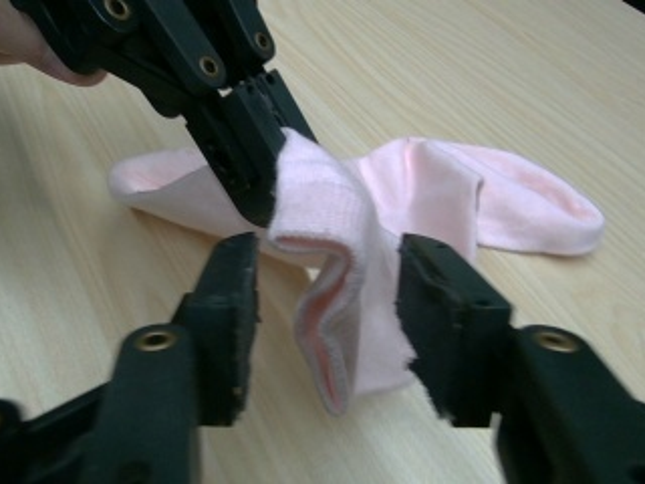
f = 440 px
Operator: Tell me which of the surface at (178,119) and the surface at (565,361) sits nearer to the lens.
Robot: surface at (565,361)
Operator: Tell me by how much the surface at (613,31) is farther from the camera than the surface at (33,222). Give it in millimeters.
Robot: 235
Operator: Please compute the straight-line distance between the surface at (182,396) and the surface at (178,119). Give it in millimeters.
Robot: 213
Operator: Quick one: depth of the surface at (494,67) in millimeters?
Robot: 339
